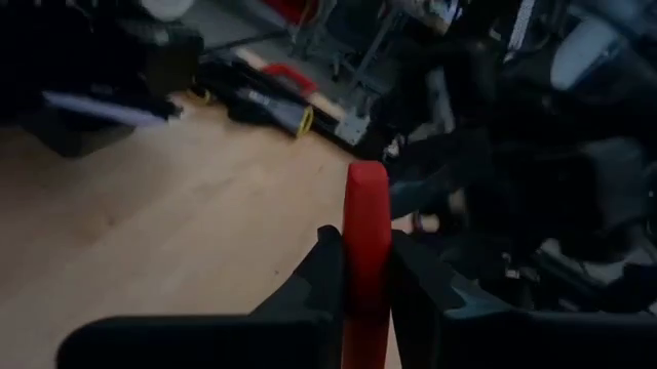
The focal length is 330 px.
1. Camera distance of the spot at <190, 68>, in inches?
16.2 inches
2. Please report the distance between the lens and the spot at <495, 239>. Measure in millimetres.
192 millimetres
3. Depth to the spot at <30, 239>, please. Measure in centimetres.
27.8 centimetres
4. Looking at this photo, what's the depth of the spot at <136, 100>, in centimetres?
30.9 centimetres
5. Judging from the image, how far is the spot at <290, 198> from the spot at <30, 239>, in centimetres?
28.1 centimetres
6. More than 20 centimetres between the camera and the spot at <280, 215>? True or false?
True
